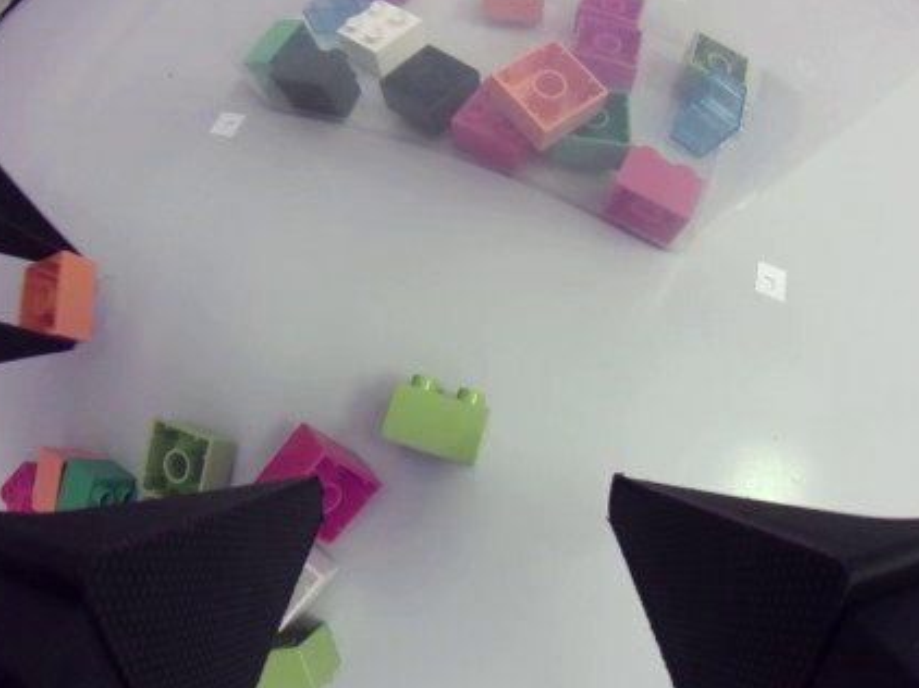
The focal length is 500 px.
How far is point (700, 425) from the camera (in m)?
0.180
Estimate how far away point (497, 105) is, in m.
0.152
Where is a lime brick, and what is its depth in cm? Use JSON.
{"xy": [438, 419], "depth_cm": 15.4}
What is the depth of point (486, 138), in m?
0.178
